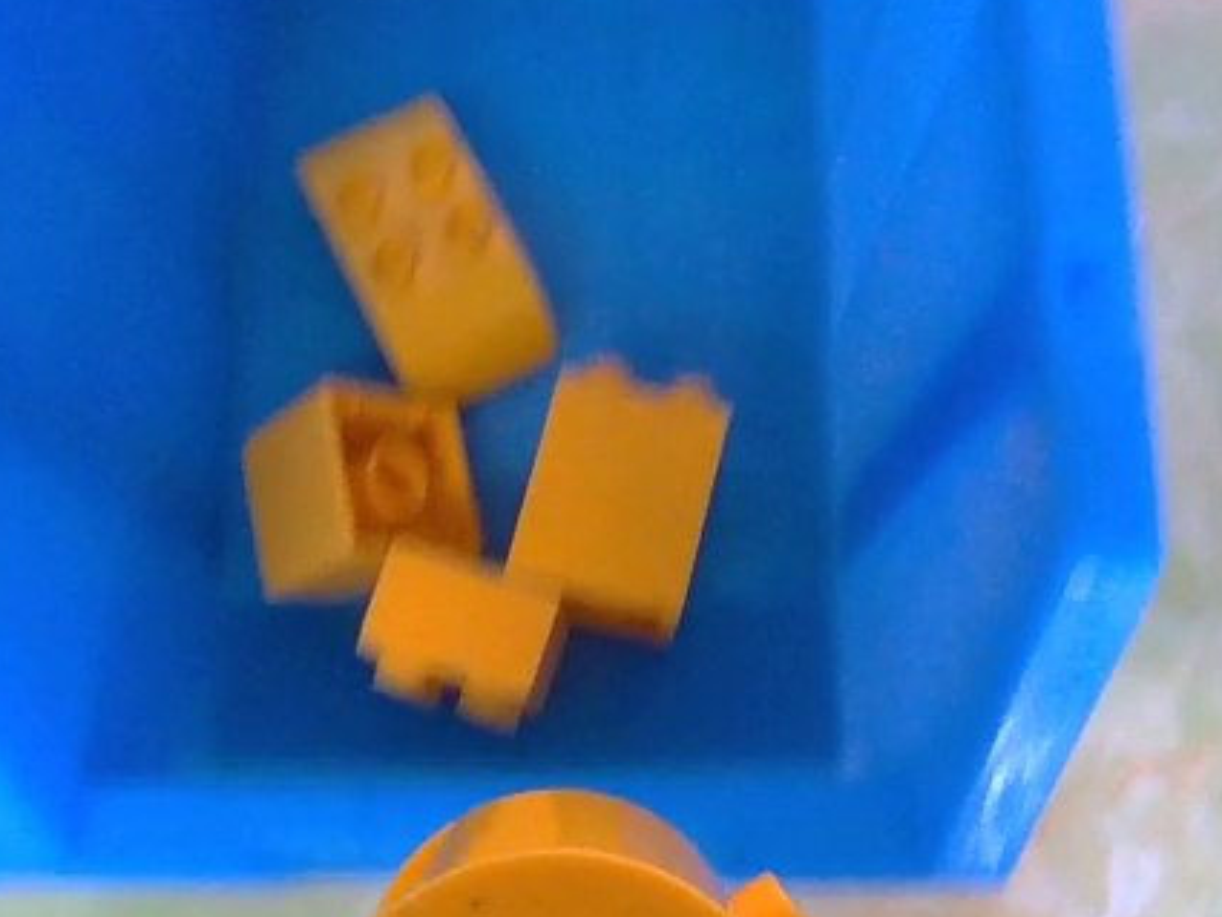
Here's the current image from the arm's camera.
Relative to the blue tray @ <10, 265>, is the small orange-yellow lego @ <398, 194> on the left or the right in the image?
right

Is the small orange-yellow lego @ <398, 194> too wide to grasp if the fingers open to 2 centimetres? True or false?
true

Does sliding the small orange-yellow lego @ <398, 194> across to the blue tray @ <10, 265> bring it closer to the camera or take it farther from the camera?
closer

